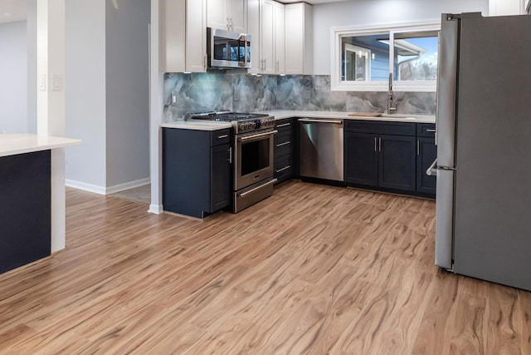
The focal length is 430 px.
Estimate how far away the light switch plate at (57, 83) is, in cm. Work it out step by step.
Opposite edges: (57, 74), (57, 91)
Physical span ≈ 13.0 cm
Span in the image = 91 − 74 = 17 px
Depth = focal length × physical span / span in the image = 430 × 13.0 / 17 = 328.8 cm
